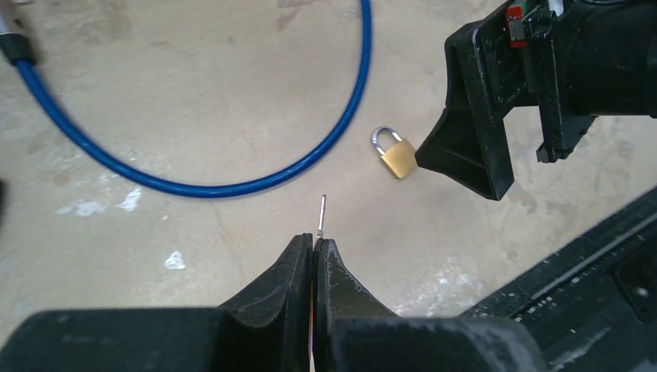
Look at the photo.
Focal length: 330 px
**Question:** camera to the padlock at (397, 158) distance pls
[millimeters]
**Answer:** It's 360 millimeters away.

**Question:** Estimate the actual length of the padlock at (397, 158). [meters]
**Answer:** 0.061 meters or so.

